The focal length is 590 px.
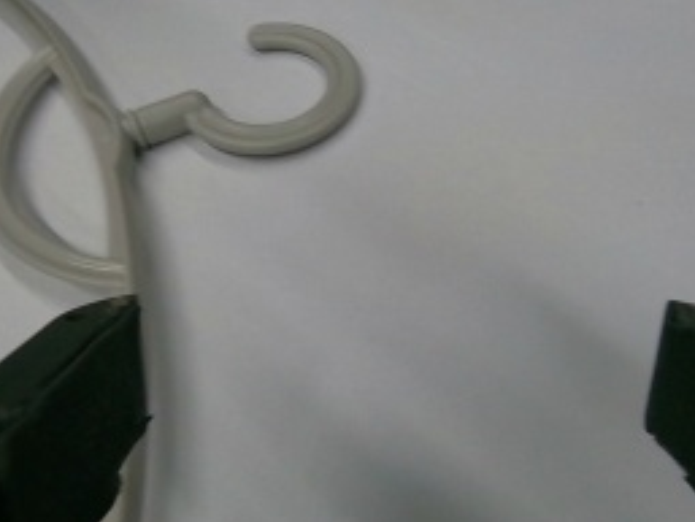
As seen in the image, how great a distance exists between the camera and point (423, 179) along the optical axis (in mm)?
188

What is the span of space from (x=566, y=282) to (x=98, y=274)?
0.440 feet

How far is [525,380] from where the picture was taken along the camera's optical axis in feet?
0.496

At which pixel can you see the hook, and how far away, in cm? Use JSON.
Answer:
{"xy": [290, 123], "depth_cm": 19.6}

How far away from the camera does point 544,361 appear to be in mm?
154

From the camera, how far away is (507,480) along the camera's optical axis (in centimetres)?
13.8

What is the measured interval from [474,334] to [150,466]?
0.091 meters

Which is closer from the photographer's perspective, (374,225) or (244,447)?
(244,447)

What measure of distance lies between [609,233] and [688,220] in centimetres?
2.3

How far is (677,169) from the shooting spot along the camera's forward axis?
18.3 cm

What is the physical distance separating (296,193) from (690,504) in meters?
0.134

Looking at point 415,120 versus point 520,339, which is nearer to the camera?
point 520,339

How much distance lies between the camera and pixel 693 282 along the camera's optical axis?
0.162 metres

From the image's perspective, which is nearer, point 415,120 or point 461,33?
point 415,120

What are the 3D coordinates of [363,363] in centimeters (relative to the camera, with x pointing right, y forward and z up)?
(0.4, 15.7, -2.8)

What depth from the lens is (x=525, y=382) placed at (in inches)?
5.95

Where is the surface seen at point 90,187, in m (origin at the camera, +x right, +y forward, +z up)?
(-0.087, 0.197, 0.025)

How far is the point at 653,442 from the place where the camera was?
14.1cm
